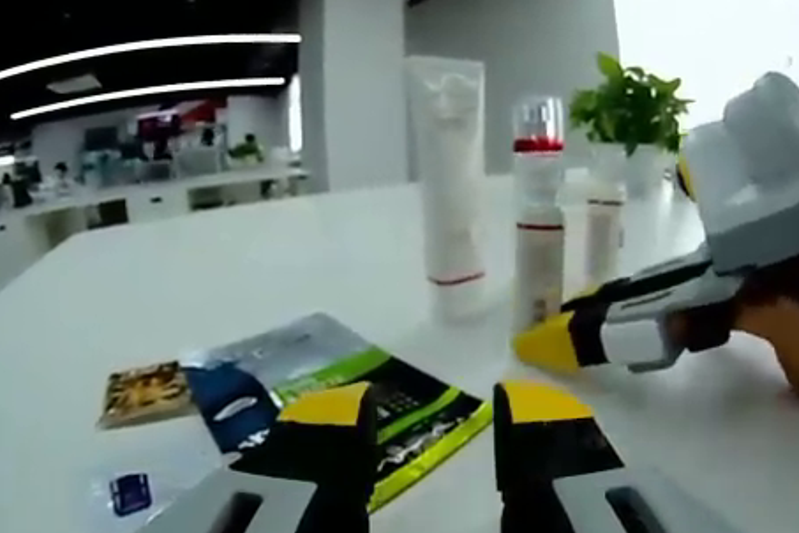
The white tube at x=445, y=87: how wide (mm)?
approximately 43 mm
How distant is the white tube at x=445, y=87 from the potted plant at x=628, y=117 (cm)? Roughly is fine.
approximately 80 cm
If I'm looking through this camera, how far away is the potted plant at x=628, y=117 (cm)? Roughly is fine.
approximately 83 cm
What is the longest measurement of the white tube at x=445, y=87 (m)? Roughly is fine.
approximately 0.18 m
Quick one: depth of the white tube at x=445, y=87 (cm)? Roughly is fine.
approximately 24 cm
